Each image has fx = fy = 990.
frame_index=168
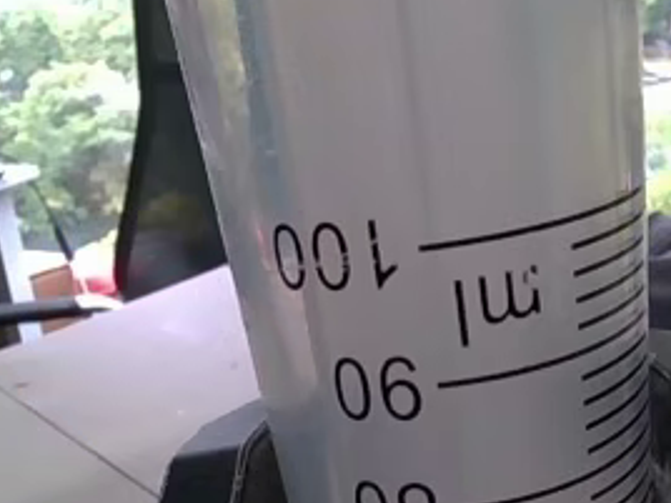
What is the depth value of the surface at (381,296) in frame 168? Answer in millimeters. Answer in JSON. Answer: {"answer_mm": 71}
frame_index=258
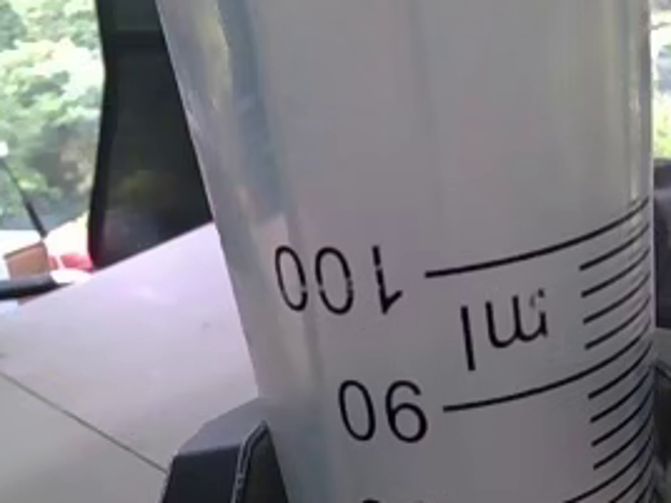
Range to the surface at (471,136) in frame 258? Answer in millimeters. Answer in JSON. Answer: {"answer_mm": 69}
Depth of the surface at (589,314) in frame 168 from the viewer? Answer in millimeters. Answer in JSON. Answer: {"answer_mm": 74}
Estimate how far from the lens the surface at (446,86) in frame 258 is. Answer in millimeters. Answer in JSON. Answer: {"answer_mm": 68}
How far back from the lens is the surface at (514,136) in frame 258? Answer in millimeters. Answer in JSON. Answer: {"answer_mm": 69}
